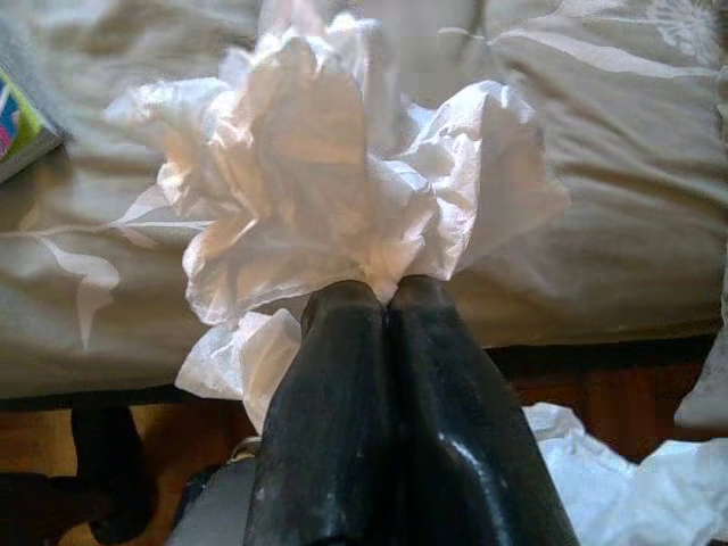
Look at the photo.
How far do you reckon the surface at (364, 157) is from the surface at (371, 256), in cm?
That's roughly 2.1 cm.
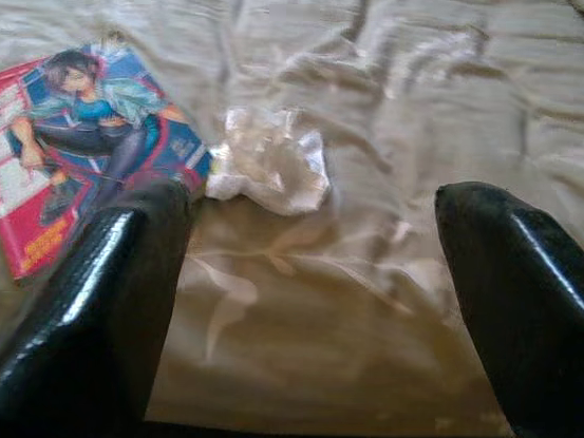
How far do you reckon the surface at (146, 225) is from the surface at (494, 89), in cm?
That's roughly 41.2 cm.
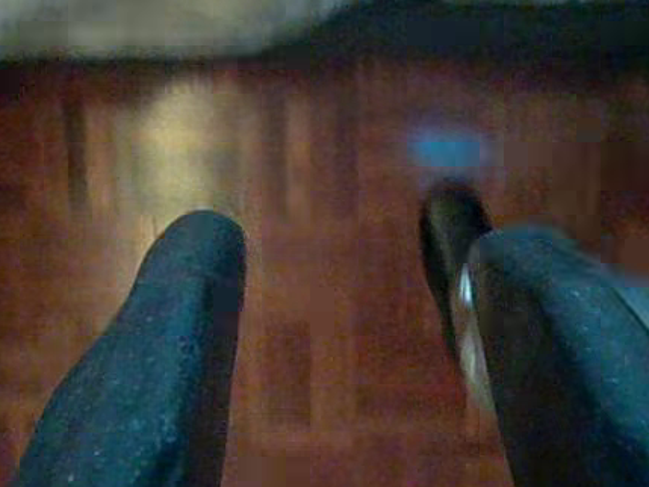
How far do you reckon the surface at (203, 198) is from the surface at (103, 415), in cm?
That's roughly 62.1 cm.
